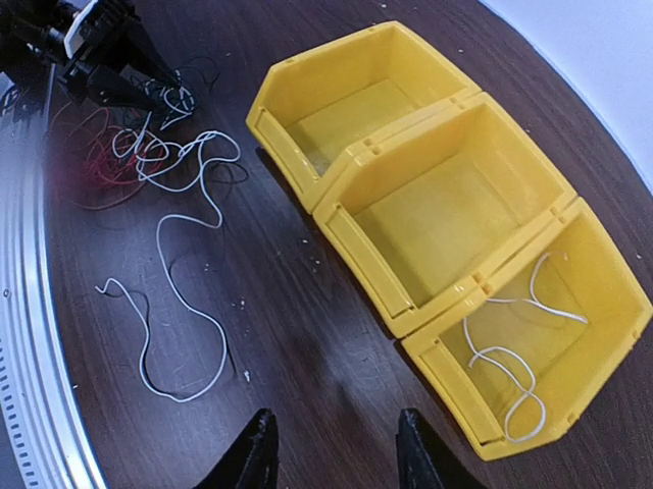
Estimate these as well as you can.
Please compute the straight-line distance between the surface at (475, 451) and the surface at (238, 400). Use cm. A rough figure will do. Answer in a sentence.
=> Taking depth into account, the surface at (475, 451) and the surface at (238, 400) are 19 centimeters apart.
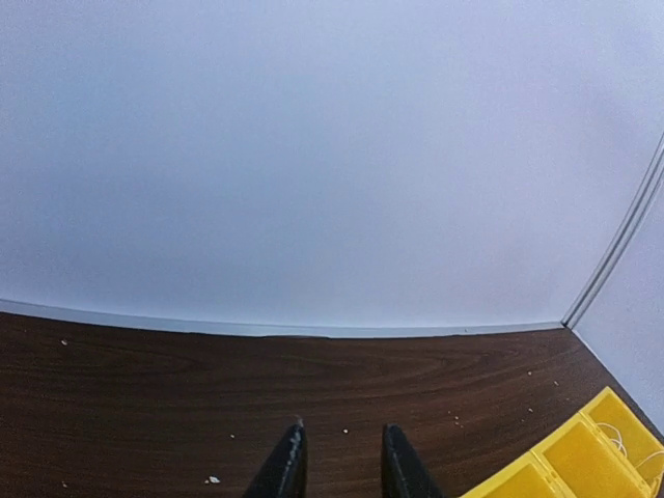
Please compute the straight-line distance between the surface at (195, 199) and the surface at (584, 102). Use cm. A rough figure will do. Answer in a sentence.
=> Taking depth into account, the surface at (195, 199) and the surface at (584, 102) are 54 centimeters apart.
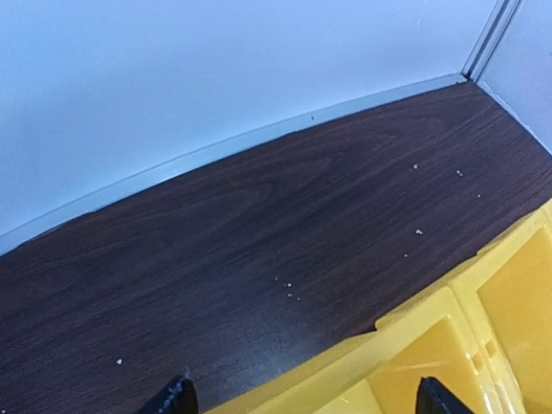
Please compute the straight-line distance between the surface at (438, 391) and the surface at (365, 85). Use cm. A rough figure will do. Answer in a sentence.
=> Taking depth into account, the surface at (438, 391) and the surface at (365, 85) are 41 centimeters apart.
